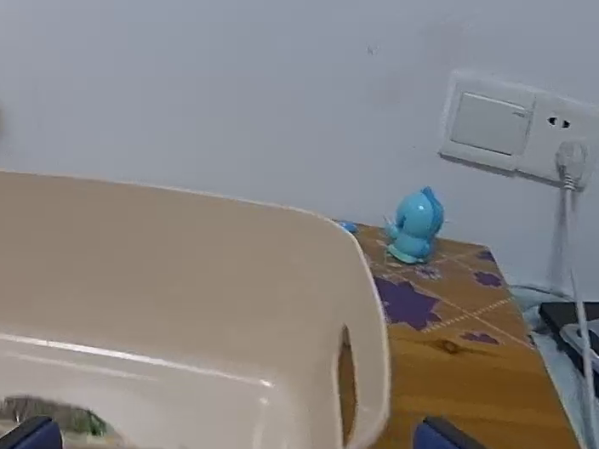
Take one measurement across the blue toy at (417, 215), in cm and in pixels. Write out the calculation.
Physical span ≈ 7.3 cm
Endpoints: (400, 260), (429, 187)
Span in pixels = √((429 − 400)² + (260 − 187)²) = 79 px
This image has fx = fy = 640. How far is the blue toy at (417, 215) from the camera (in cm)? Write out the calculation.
Distance from the camera = focal length × physical span ÷ span in pixels = 640 × 7.3 ÷ 79 = 59.1 cm
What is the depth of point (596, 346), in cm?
54.9
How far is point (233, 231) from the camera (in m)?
0.359
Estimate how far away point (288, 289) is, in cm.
36.5
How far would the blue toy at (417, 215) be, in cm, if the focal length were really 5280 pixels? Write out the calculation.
Distance from the camera = focal length × physical span ÷ span in pixels = 5280 × 7.3 ÷ 79 = 487.9 cm
